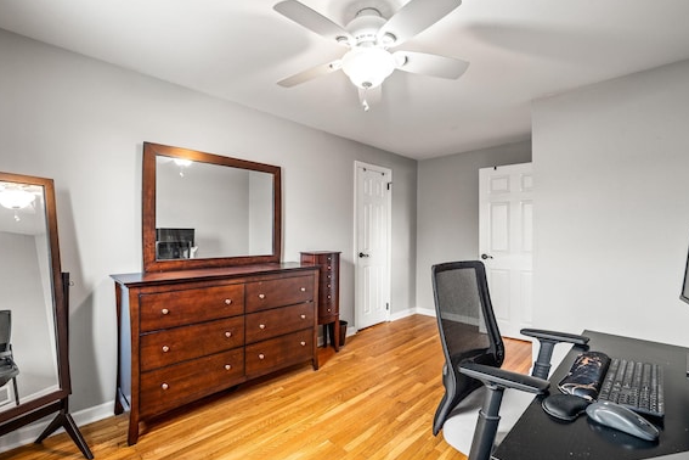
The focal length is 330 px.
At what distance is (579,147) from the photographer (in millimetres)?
2731

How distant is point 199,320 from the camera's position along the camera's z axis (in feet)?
7.20

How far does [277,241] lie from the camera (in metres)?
3.26

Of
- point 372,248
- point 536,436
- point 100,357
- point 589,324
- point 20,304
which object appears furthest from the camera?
point 372,248

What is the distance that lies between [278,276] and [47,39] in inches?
83.0

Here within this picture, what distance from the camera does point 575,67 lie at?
7.89ft

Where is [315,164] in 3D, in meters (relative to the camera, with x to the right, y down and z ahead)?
(-0.33, -0.72, 3.69)

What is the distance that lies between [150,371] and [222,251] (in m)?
1.11

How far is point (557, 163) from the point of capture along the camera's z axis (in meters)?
2.83

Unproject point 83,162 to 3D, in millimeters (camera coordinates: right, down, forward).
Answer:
(-1712, -441, 2142)

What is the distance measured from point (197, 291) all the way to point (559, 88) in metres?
3.14

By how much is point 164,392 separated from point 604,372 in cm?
226

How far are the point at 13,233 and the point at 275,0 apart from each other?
1.86 meters

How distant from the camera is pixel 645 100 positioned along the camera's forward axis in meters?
2.47

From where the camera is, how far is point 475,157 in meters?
4.64

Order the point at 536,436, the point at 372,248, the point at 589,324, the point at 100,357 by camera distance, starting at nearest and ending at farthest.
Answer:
the point at 536,436
the point at 100,357
the point at 589,324
the point at 372,248

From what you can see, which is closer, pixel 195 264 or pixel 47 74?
pixel 47 74

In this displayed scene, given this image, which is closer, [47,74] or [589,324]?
[47,74]

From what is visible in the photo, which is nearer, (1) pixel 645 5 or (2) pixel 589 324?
(1) pixel 645 5

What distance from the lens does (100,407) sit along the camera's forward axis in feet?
7.18

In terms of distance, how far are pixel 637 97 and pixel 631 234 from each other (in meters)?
0.99

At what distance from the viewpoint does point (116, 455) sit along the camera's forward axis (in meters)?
1.81

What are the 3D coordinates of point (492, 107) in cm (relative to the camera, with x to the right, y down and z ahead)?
(135, -112, 311)
